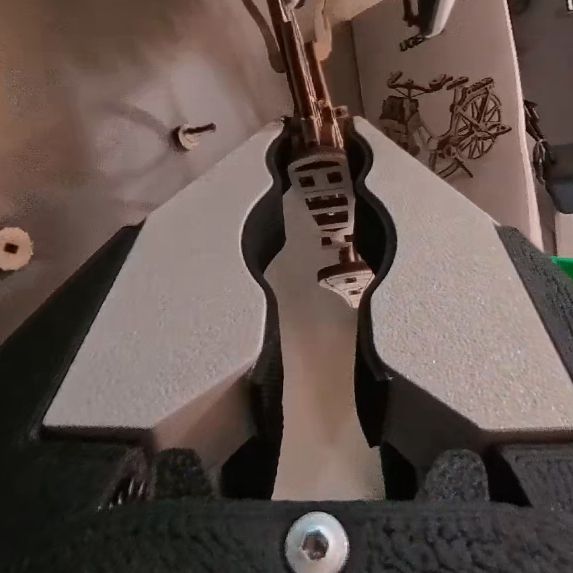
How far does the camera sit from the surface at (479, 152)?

22.0 centimetres.

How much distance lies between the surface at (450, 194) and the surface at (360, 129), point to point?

3.1 centimetres.

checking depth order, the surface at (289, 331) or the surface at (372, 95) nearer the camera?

The surface at (289, 331).

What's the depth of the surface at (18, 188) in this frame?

14.4 centimetres.

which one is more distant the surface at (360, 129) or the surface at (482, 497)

The surface at (360, 129).

